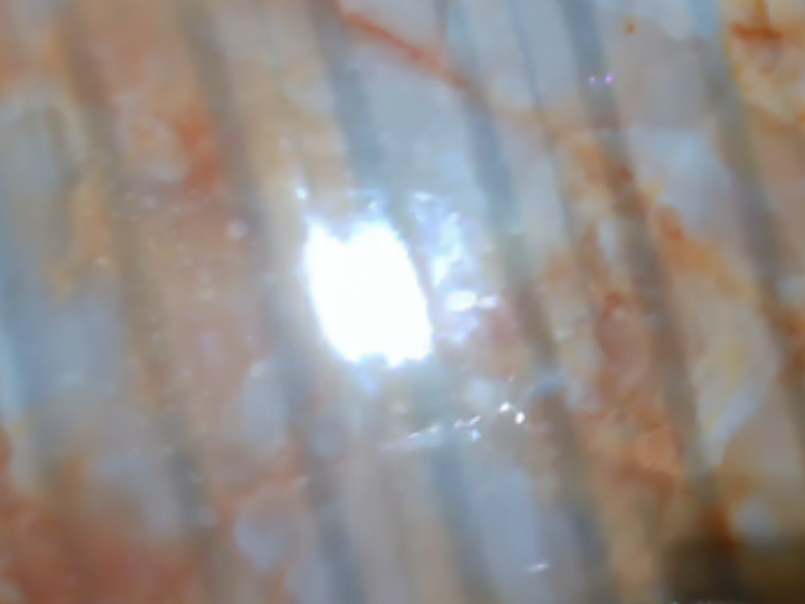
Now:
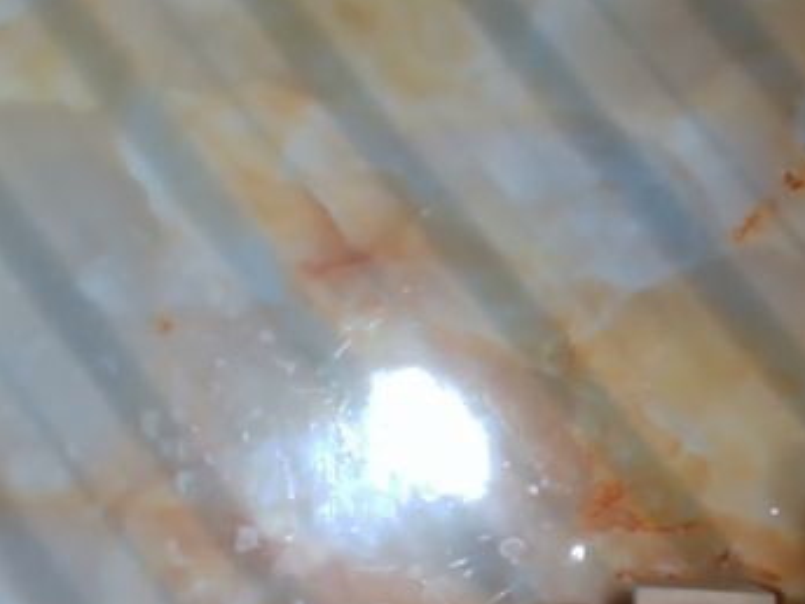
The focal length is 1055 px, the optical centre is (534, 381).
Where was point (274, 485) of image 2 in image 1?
[658, 159]
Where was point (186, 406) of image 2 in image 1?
[622, 83]
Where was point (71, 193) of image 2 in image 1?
out of view
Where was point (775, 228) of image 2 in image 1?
out of view
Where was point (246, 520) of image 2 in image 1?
[632, 173]
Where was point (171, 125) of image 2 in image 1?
out of view
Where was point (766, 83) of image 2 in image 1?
out of view
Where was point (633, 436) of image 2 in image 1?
out of view
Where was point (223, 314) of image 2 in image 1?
[669, 34]
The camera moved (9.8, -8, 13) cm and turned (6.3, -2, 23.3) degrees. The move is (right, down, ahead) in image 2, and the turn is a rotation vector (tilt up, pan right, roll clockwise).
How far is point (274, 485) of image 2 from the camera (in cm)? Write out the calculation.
Same point in image 1: (658, 159)
Lens distortion: small
Without the rotation = (658, 159) rotated by (-6.3, 2, -23.3) degrees = (618, 237)
Shift in x = 618 - 274 = 344 px
Pixels from centre = 618 - 534 = 84 px
Depth = (focal length × move right - pixels from centre × move ahead) / shift = (1055 × 9.8 - 84 × 13) / 344 = (10339 - 1092) / 344 = 9247 / 344 = 26.9 cm
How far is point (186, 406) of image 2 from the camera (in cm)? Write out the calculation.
Same point in image 1: (622, 83)
Lens distortion: small
Without the rotation = (622, 83) rotated by (-6.3, 2, -23.3) degrees = (556, 184)
Shift in x = 556 - 186 = 370 px
Pixels from centre = 556 - 534 = 22 px
Depth = (focal length × move right - pixels from centre × move ahead) / shift = (1055 × 9.8 - 22 × 13) / 370 = (10339 - 286) / 370 = 10053 / 370 = 27.2 cm
